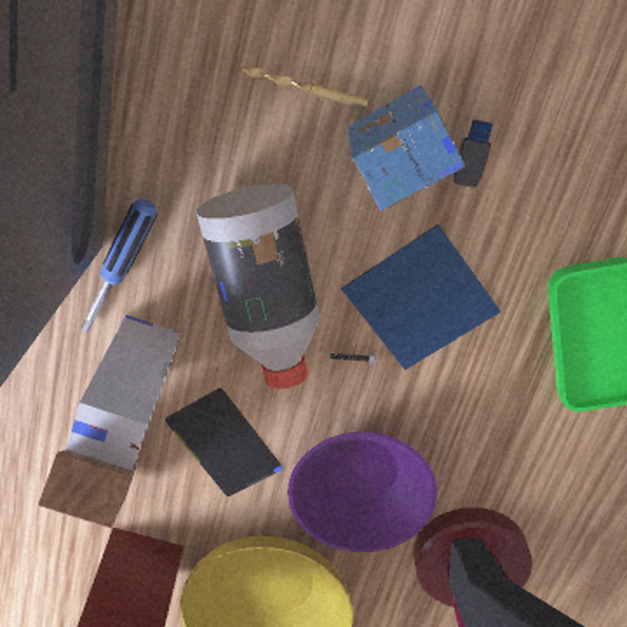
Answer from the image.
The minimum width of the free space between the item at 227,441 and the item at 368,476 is 0.9 inches.
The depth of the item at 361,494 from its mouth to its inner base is 1.2 inches.
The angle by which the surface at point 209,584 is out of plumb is 58°.
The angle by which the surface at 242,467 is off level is 0°.
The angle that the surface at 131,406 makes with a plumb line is 0°.
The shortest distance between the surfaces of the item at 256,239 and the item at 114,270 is 1.4 inches.
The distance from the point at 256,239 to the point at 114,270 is 4.6 inches.
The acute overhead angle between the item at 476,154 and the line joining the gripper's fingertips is 80°.
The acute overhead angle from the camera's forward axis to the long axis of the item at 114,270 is 28°.
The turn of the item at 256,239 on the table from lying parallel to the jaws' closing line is 78°.
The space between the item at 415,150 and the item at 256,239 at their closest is 1.8 inches.
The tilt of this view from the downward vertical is 25°.
